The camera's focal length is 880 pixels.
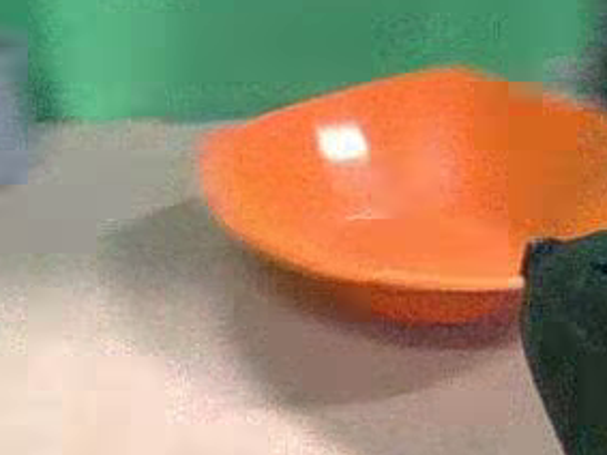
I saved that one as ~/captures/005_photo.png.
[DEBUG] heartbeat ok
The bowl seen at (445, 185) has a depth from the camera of 460mm.
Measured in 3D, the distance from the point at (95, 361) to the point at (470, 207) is 202mm.
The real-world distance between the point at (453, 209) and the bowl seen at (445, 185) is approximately 14mm.
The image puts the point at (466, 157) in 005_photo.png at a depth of 461mm.
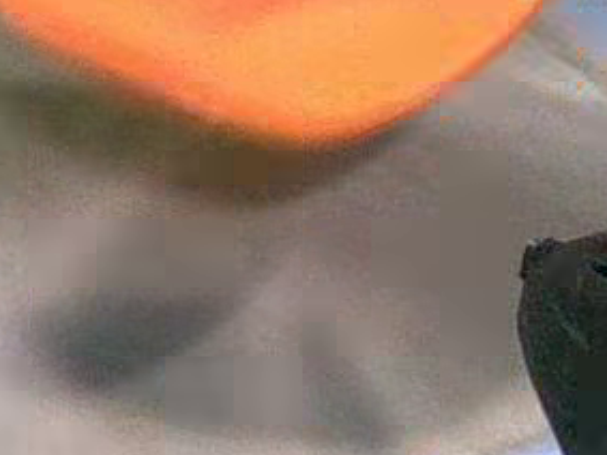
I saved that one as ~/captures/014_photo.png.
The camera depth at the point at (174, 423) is 230mm.
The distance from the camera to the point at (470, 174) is 288mm.
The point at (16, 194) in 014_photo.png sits 289mm from the camera.
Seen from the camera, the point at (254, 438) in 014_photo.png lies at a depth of 227mm.
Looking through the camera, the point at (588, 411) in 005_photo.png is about 91mm away.
